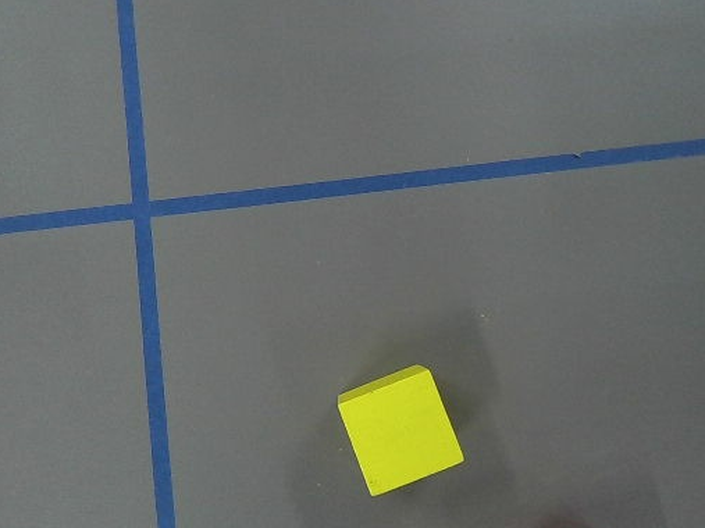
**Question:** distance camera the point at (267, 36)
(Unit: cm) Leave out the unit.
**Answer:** 40

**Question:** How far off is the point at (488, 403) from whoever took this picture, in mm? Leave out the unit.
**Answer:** 379

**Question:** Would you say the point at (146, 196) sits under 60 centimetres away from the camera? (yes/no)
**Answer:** Yes

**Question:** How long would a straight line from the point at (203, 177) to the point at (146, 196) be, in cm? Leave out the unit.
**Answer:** 4

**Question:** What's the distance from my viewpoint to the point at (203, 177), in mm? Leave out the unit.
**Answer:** 389

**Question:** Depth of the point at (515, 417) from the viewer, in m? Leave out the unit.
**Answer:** 0.38

